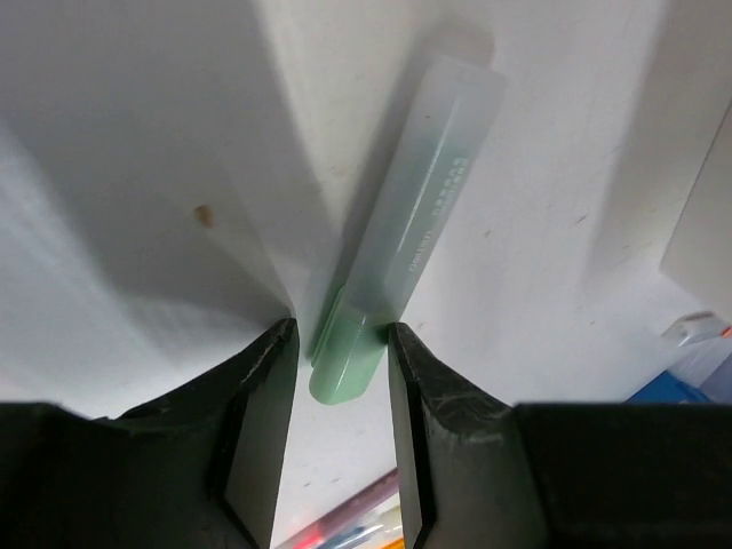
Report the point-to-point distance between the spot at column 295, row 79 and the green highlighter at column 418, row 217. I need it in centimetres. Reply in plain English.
My estimate is 4.8 cm.
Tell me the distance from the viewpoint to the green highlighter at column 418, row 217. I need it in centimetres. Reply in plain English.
Close to 12.3 cm.
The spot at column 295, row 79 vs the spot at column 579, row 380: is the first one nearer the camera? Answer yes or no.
yes
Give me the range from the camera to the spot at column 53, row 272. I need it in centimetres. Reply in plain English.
About 10.1 cm from the camera.
